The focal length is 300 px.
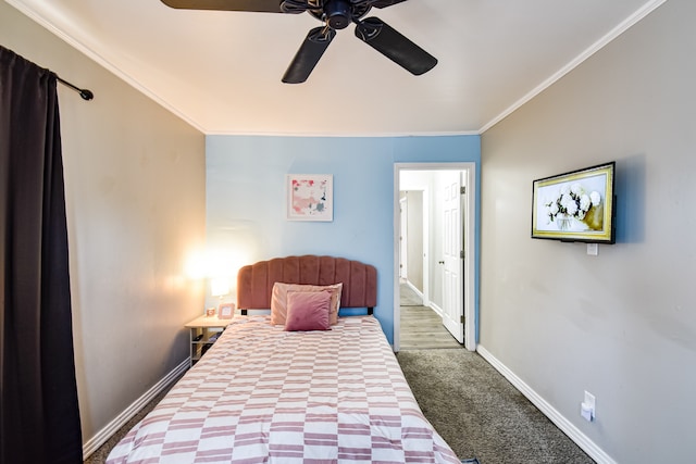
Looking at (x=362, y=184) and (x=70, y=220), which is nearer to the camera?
(x=70, y=220)

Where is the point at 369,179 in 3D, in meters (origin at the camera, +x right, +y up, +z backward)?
(0.24, 0.59, -3.43)

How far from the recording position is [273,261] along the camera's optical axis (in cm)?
328

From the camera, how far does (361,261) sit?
3.42 meters

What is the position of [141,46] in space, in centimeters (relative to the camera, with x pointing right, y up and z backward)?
(-126, 114, -185)

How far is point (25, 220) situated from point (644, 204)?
3.05 m

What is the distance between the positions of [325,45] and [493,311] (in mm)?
2898

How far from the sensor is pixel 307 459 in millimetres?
1322

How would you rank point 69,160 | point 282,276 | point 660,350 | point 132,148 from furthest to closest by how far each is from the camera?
point 282,276, point 132,148, point 69,160, point 660,350

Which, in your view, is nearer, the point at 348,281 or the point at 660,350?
the point at 660,350

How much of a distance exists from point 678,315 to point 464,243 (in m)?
2.17

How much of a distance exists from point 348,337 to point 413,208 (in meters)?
5.26

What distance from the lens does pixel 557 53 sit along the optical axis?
6.33 feet

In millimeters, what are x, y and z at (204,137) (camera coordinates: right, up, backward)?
(-1585, 1049, -3365)

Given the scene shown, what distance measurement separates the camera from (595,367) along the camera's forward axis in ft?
6.10

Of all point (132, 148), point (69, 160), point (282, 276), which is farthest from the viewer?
point (282, 276)

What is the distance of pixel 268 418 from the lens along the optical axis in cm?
141

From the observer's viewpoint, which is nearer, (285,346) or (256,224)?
(285,346)

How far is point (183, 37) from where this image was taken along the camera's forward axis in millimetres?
1755

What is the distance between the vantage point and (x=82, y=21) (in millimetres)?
1635

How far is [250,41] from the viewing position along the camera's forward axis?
1776 mm

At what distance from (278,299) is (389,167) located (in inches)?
73.1

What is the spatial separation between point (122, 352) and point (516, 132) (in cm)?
361
